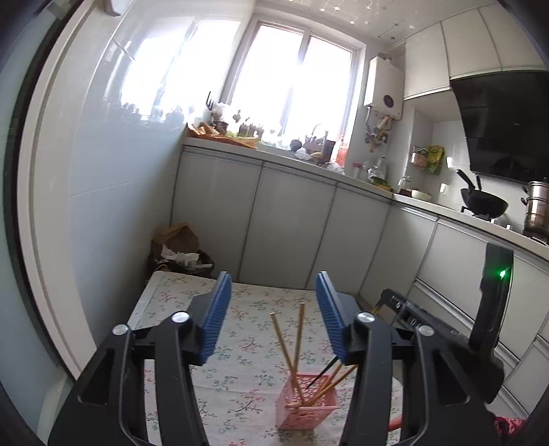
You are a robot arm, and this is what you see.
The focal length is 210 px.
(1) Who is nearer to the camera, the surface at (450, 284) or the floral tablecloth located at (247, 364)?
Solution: The nearer one is the floral tablecloth located at (247, 364).
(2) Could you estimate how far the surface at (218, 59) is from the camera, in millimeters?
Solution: Its depth is about 941 millimeters.
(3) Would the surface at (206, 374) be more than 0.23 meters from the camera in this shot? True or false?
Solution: true
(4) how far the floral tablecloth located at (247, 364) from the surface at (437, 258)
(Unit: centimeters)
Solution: It's about 90.8 centimeters.
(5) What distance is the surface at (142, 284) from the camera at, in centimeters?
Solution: Roughly 67.5 centimeters from the viewpoint.
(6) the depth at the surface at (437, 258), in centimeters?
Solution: Maybe 76.1 centimeters.
